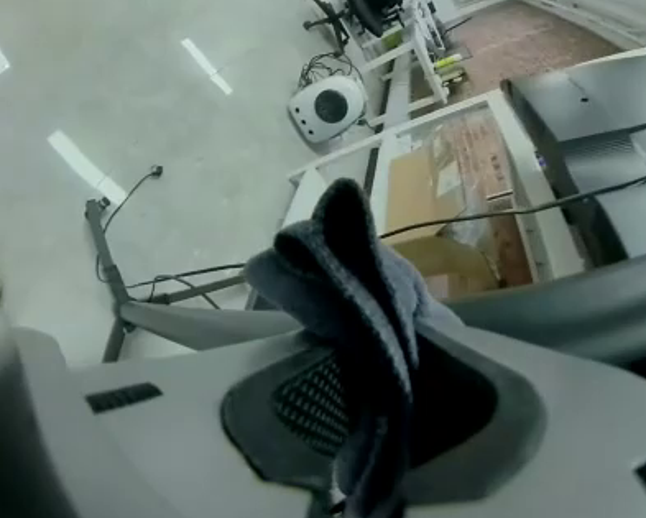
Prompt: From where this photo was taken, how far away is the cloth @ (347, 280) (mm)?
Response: 80

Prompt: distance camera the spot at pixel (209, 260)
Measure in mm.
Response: 996

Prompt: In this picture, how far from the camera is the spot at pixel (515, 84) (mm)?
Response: 280

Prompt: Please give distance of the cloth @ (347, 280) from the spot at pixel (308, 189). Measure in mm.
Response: 1111

